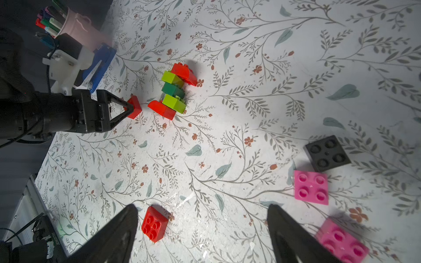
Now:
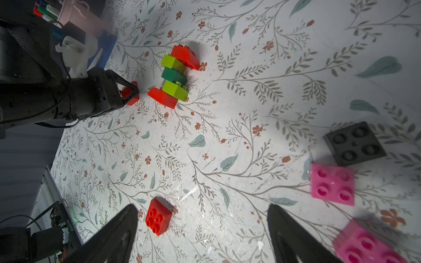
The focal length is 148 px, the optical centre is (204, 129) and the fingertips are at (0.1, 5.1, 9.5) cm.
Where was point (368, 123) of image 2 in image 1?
[336, 137]
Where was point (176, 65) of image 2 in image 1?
[176, 81]
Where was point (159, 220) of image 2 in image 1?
[157, 227]
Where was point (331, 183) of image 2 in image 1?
[310, 186]
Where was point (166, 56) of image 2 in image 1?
[167, 72]
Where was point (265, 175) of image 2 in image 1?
[256, 181]
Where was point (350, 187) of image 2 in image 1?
[325, 190]
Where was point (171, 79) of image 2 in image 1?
[171, 93]
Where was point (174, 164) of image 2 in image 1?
[172, 172]
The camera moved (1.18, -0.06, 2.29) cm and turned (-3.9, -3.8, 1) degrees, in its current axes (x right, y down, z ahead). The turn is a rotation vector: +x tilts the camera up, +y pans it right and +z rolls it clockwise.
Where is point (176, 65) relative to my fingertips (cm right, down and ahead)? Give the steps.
Match in image 1: (176, 81)
Lens distortion: small
Corrected for the turn = (176, 81) rotated by (3.9, 3.8, -1) degrees = (185, 71)
Disparity in x = 185 − 176 = 9 px, too small to triangulate
Depth by eye ≈ 26.3 cm
Right of the camera ≈ -4.8 cm
Down from the camera ≈ -10.6 cm
From the fingertips = (right, down, depth) − fingertips = (-4.8, -10.6, 26.3) − (0.1, 5.1, 9.5) = (-4.9, -15.7, 16.8) cm
Between the fingers? no
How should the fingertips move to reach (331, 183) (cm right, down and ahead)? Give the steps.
Match in image 1: (310, 186)
Lens distortion: small
Corrected for the turn = (310, 186) rotated by (3.9, 3.8, -1) degrees = (324, 175)
Disparity in y = 175 − 183 = -8 px, too small to triangulate
Depth by eye ≈ 14.2 cm
Right of the camera ≈ 12.3 cm
Down from the camera ≈ 4.8 cm
From the fingertips = (right, down, depth) − fingertips = (12.3, 4.8, 14.2) − (0.1, 5.1, 9.5) = (12.2, -0.3, 4.7) cm
Between the fingers? no
